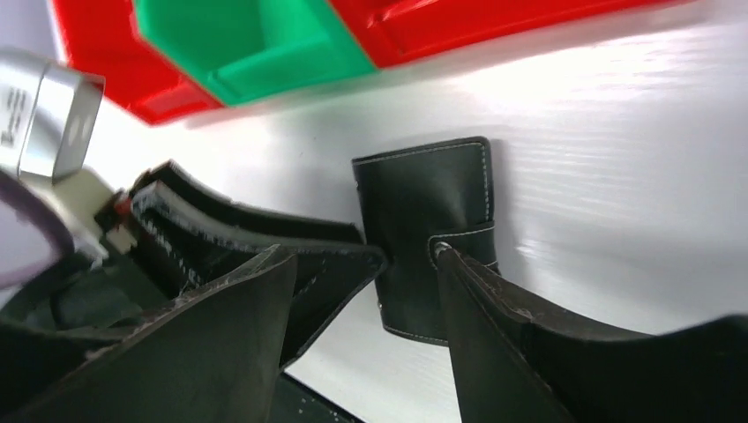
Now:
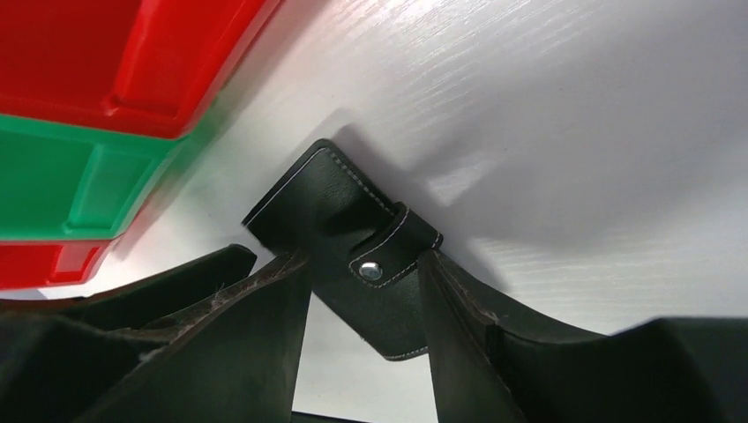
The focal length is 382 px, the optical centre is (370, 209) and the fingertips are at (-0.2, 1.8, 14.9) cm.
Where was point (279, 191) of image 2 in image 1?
[409, 154]
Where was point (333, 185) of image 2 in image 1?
[458, 175]
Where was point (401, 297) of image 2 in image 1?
[438, 286]
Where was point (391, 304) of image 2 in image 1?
[434, 287]
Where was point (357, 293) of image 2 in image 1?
[415, 264]
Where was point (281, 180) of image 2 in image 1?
[420, 147]
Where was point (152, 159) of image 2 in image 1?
[342, 71]
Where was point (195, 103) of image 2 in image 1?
[422, 55]
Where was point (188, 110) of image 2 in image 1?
[413, 56]
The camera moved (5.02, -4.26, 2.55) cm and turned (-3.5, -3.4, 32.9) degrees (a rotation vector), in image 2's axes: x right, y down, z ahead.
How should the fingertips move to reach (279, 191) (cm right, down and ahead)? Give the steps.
In image 1: (409, 154)
Lens distortion: small
Without the rotation = (409, 154) rotated by (3.5, 3.4, -32.9) degrees = (388, 112)
Shift in x = 388 - 279 = 109 px
Pixels from centre = 388 - 370 = 18 px
Depth = (focal length * move right - pixels from centre * move ahead) / shift = (382 * 5.02 - 18 * 2.55) / 109 = (1917.64 - 45.9) / 109 = 1871.74 / 109 = 17.2 cm
Right of the camera = (x - centre x) * depth / focal length = (279 - 370) * 17.2 / 382 = -4.1 cm
Down from the camera = (y - centre y) * depth / focal length = (191 - 209) * 17.2 / 382 = -0.8 cm
Offset = (right, down, depth) - fingertips = (-4.1, -0.8, 17.2) - (-0.2, 1.8, 14.9) = (-3.9, -2.6, 2.3) cm
Is that point where the fingertips would close? no
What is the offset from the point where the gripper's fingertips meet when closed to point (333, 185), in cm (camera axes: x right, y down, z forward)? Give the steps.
In image 1: (458, 175)
Lens distortion: small
Without the rotation = (458, 175) rotated by (3.5, 3.4, -32.9) degrees = (442, 102)
Shift in x = 442 - 333 = 109 px
Pixels from centre = 442 - 370 = 72 px
Depth = (focal length * move right - pixels from centre * move ahead) / shift = (382 * 5.02 - 72 * 2.55) / 109 = (1917.64 - 183.6) / 109 = 1734.04 / 109 = 15.9 cm
Right of the camera = (x - centre x) * depth / focal length = (333 - 370) * 15.9 / 382 = -1.5 cm
Down from the camera = (y - centre y) * depth / focal length = (185 - 209) * 15.9 / 382 = -1.0 cm
Offset = (right, down, depth) - fingertips = (-1.5, -1.0, 15.9) - (-0.2, 1.8, 14.9) = (-1.3, -2.8, 1.0) cm
Is that point where the fingertips would close? no
